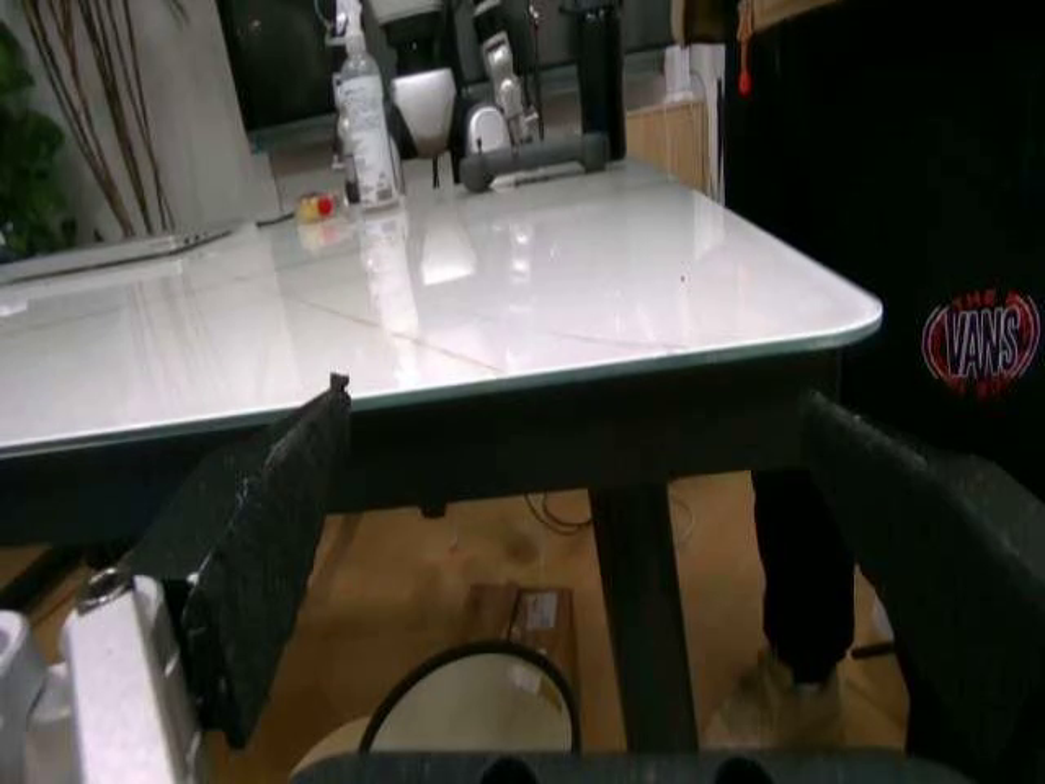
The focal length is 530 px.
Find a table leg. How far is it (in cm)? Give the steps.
Pixel: (632, 515)
Opposite edges: (610, 624), (681, 615)
Size in the image = √((681 - 610)² + (624 - 615)²) = 72 px
Real size ≈ 3.9 cm
Depth = focal length × real size / size in the image = 530 × 3.9 / 72 = 28.7 cm
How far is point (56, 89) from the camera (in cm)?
232.0
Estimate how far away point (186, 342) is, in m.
0.313
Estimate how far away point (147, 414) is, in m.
0.223
